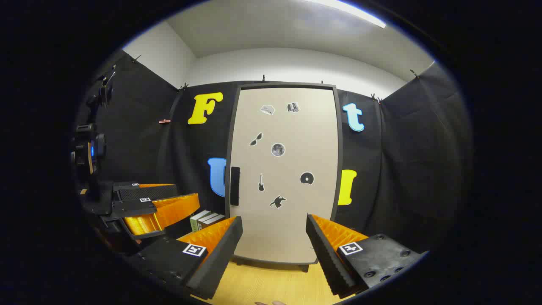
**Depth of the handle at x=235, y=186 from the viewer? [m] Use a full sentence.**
The handle at x=235, y=186 sits 0.431 m from the camera.

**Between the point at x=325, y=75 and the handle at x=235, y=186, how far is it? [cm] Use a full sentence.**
The real-world distance between the handle at x=235, y=186 and the point at x=325, y=75 is approximately 104.1 cm.

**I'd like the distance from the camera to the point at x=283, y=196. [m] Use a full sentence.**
The range from the camera to the point at x=283, y=196 is 0.407 m.

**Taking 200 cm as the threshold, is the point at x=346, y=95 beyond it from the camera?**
No.

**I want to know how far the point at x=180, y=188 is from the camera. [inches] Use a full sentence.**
From where the picture was taken, the point at x=180, y=188 is about 29.7 in away.

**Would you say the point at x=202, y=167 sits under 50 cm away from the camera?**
No.

